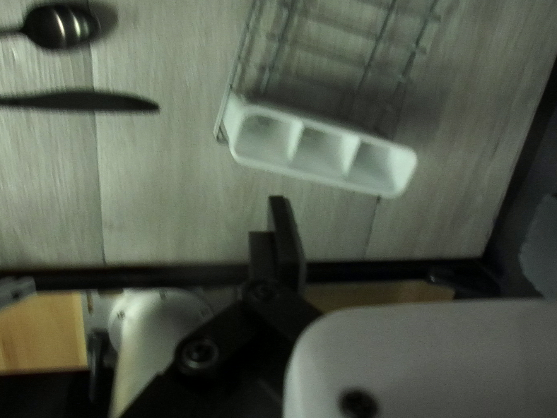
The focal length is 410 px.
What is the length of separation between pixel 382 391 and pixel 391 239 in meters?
0.468

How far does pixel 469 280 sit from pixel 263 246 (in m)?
0.483

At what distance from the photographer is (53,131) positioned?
37.4 cm

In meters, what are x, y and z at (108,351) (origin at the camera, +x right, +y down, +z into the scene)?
(-0.206, 0.173, 0.492)

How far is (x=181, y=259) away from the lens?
46.9 cm

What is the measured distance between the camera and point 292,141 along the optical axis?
1.141 ft

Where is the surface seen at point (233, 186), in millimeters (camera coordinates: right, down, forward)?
(-48, -24, 442)

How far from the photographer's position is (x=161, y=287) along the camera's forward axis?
47.0 centimetres

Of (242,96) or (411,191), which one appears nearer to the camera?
(242,96)

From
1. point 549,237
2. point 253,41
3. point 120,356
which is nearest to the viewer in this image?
point 549,237

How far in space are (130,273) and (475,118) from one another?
16.34 inches

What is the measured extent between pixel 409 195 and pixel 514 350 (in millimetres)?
437

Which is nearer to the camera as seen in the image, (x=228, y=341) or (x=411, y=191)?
(x=228, y=341)

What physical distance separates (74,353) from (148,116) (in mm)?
316

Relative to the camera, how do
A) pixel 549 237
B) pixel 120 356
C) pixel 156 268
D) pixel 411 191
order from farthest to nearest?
pixel 411 191
pixel 156 268
pixel 120 356
pixel 549 237

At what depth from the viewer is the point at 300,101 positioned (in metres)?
0.414

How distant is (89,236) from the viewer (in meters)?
0.430

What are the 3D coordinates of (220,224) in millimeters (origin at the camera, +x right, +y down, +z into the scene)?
(-65, 17, 459)

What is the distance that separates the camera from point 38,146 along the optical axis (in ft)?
1.236

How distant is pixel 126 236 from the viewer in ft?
1.443

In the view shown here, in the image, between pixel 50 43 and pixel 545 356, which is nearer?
pixel 545 356

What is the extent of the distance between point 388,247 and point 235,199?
0.205 metres

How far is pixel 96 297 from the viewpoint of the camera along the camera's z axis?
1.507 ft
